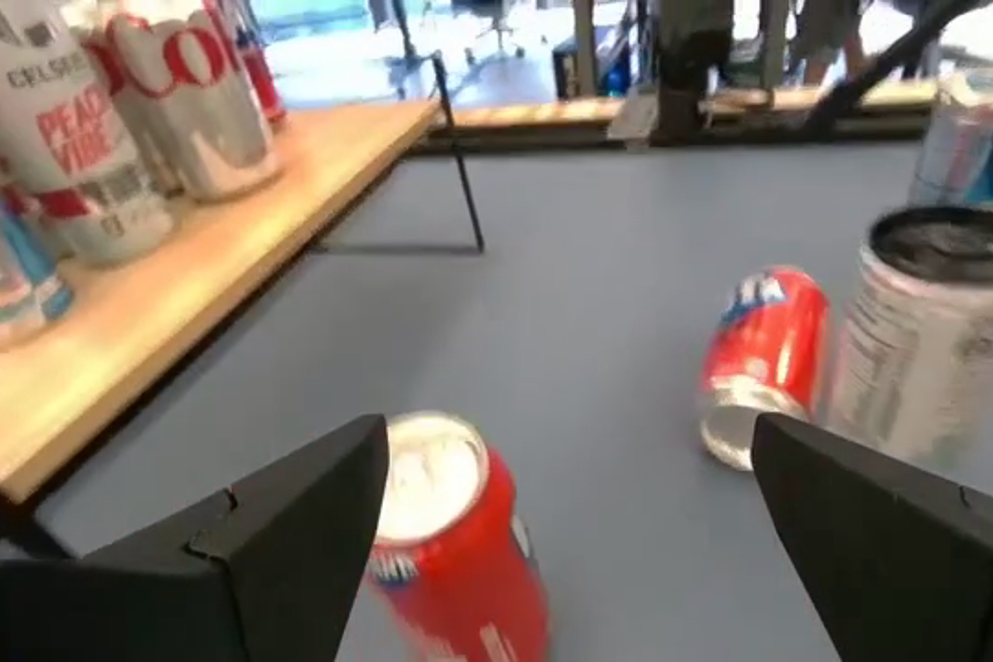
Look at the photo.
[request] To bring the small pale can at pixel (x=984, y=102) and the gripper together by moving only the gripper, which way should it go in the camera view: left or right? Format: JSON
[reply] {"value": "right"}
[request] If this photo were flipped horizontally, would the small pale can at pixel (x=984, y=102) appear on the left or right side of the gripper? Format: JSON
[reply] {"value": "left"}
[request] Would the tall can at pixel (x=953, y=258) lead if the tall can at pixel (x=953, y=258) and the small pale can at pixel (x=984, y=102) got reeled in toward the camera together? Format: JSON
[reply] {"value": "yes"}
